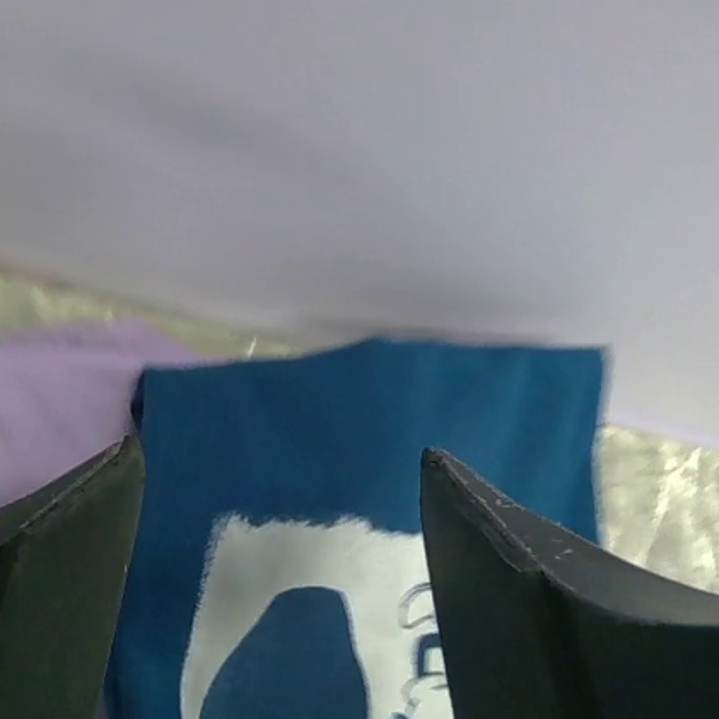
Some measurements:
[request] Could you tell me how far to the left or right the navy cloth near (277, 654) is from the fingers? Reply in plain English.
[reply] Best guess: 0.3 centimeters to the left.
